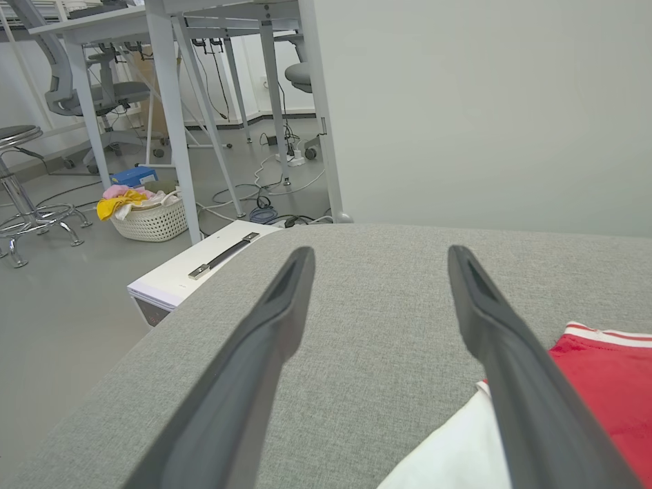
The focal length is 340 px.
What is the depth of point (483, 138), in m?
0.588
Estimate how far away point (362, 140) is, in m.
0.663
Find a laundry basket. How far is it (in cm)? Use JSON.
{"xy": [154, 224], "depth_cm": 122.3}
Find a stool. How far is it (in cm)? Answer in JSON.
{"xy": [34, 219], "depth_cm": 131.9}
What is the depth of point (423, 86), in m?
0.575
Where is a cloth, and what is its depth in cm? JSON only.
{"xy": [132, 196], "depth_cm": 128.1}
